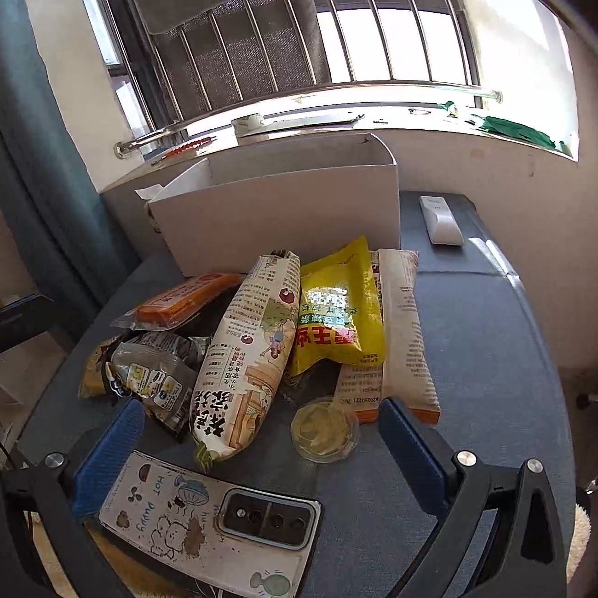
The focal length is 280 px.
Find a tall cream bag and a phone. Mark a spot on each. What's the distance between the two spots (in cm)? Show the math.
Tall cream bag: at (250, 354), depth ~ 17.5 cm
Phone: at (208, 520), depth ~ 14.9 cm
Offset in the image plane ~ 11.3 cm
Depth offset = 17.5 - 14.9 = 2.6 cm
Straight-line distance = sqrt(offset in the image plane**2 + depth offset**2) = sqrt(11.3**2 + 2.6**2) = 11.6 cm
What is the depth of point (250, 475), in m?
0.177
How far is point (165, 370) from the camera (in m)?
0.215
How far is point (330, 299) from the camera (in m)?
0.214
